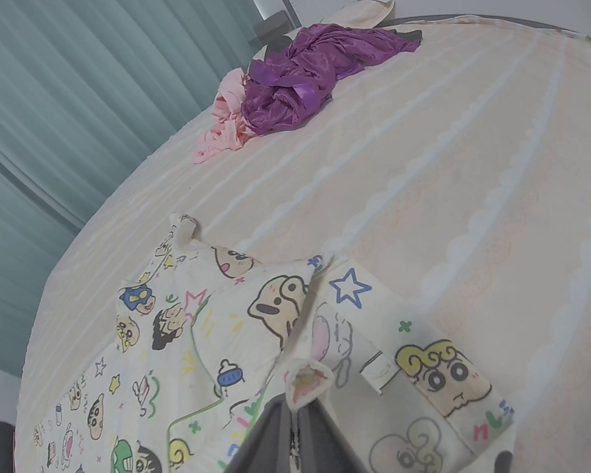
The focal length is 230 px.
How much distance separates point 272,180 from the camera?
0.284m

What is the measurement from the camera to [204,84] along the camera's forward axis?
4.340 feet

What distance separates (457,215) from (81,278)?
743 millimetres

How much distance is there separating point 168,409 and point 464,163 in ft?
1.041

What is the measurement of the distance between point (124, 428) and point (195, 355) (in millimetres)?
120

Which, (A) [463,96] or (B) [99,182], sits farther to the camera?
(B) [99,182]

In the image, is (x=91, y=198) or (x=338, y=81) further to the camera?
(x=91, y=198)

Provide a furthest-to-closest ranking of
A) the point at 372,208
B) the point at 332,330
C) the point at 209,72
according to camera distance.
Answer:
1. the point at 209,72
2. the point at 372,208
3. the point at 332,330

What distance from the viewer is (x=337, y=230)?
189mm

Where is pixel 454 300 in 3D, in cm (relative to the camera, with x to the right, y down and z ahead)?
(9.3, 3.4, 11.7)

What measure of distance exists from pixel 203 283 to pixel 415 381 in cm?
15.7

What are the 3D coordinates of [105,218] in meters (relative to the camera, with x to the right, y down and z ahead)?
(-0.680, -0.090, 0.700)

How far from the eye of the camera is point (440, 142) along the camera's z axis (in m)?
0.208

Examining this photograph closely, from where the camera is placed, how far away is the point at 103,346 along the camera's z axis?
23.5cm

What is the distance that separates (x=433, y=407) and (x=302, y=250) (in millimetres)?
141

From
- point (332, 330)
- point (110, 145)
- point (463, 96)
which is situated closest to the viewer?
point (332, 330)

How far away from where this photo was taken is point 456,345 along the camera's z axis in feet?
0.331

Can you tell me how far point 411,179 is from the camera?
0.192m

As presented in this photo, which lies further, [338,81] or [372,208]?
[338,81]

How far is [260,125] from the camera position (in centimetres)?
38.1

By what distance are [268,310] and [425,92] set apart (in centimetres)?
35.6

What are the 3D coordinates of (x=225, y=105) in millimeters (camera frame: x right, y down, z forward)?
(-151, -296, 484)

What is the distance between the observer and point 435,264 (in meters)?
0.136
